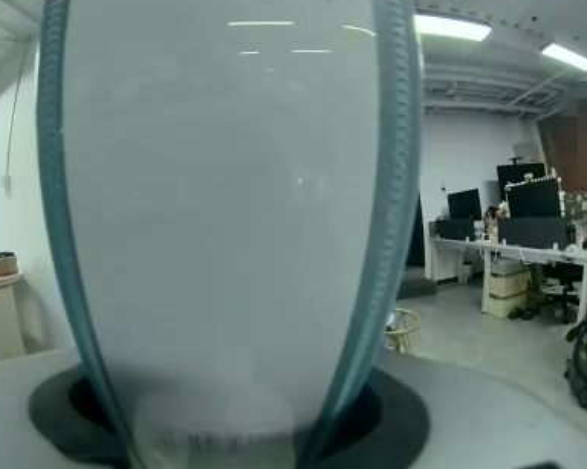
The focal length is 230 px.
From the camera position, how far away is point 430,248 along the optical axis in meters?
3.467

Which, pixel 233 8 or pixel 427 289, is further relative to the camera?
pixel 427 289

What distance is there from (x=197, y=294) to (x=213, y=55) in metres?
0.053

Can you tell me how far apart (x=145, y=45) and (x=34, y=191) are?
1.523m

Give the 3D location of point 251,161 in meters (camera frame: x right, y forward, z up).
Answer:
(-0.008, 0.046, 0.015)

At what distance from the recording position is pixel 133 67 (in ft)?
0.108

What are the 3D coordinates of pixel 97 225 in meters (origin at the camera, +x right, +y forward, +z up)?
(-0.044, 0.040, 0.002)

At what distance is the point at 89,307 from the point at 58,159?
40 mm

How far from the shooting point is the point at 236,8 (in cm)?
3.4

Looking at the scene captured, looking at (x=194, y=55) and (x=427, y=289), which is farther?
(x=427, y=289)

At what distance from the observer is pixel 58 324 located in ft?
2.490

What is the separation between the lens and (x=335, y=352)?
6.5 cm

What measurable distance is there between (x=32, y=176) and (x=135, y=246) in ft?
5.081

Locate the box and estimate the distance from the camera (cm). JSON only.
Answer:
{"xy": [225, 141], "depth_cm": 4.3}

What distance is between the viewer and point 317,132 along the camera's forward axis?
0.047 meters

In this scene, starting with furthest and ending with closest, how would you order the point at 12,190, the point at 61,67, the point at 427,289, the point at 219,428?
1. the point at 427,289
2. the point at 12,190
3. the point at 219,428
4. the point at 61,67

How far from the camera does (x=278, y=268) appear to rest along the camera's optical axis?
0.054 m

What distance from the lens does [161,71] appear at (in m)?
0.035
